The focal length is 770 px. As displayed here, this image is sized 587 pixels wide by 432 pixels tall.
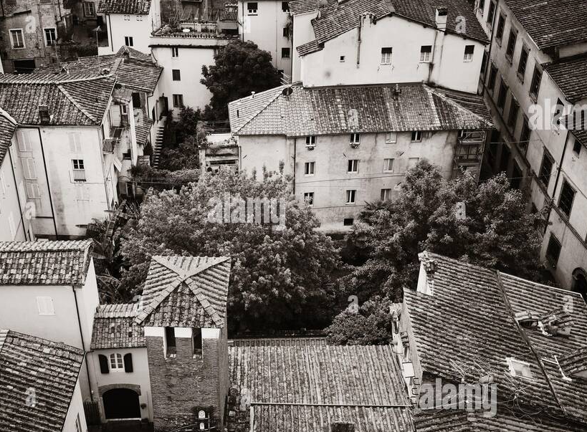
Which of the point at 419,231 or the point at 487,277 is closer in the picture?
the point at 487,277

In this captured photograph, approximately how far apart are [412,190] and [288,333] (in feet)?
33.3

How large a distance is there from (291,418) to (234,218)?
535 inches

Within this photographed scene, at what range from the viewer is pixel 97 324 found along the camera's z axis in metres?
35.2

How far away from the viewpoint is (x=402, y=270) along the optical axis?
41.7 meters

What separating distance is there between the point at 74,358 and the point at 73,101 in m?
19.1

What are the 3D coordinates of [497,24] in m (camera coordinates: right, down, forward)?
(14.88, -14.01, 58.17)

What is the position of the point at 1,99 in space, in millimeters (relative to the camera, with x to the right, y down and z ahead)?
(-17253, -6861, 44816)

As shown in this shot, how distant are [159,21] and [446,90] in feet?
93.6

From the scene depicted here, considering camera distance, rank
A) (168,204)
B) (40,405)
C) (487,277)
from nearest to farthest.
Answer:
(40,405) → (487,277) → (168,204)

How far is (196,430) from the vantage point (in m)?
27.4

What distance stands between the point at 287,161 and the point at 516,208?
48.7ft

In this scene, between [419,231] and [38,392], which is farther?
[419,231]

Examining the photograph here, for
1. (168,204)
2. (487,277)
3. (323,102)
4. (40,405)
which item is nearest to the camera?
(40,405)

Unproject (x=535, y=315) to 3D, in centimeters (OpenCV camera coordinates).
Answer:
(1001, 415, 3257)

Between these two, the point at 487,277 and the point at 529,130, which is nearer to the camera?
the point at 487,277

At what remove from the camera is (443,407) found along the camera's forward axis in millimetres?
28318

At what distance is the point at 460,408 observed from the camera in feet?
92.6

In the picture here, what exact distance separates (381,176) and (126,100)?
58.0 ft

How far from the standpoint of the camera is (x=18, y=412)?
92.4ft

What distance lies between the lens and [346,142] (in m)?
48.9

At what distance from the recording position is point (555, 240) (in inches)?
1826

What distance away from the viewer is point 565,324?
106 feet
